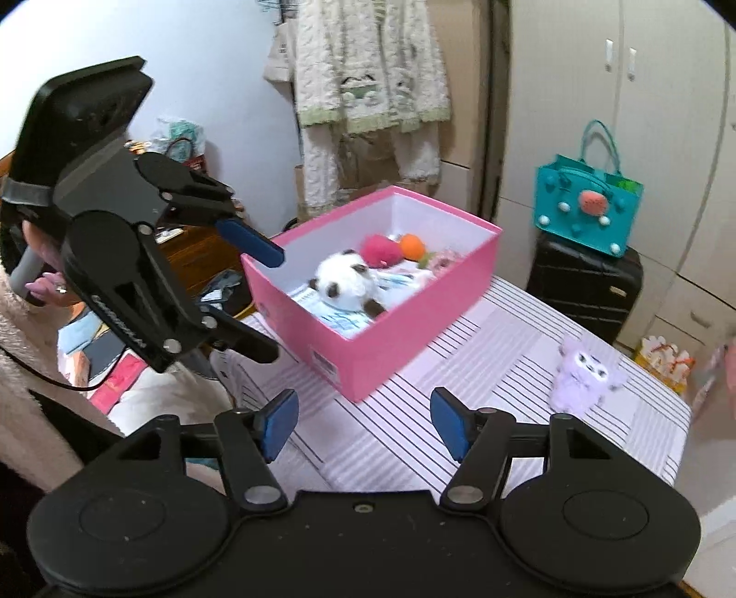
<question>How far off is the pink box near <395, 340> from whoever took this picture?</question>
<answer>35.8 centimetres.</answer>
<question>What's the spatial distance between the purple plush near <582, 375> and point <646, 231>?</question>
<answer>85.1 centimetres.</answer>
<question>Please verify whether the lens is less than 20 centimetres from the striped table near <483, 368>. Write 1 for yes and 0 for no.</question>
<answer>0</answer>
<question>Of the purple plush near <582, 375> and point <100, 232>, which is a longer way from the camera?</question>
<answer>The purple plush near <582, 375>.</answer>
